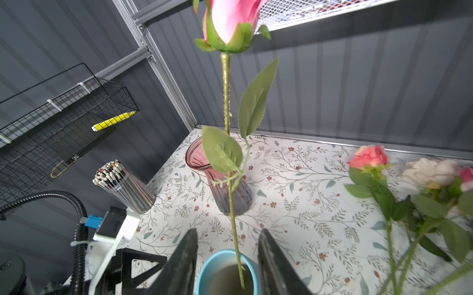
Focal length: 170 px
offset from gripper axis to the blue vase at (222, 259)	left: 1.0 cm and down: 13.0 cm
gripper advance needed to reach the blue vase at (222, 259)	6.6 cm
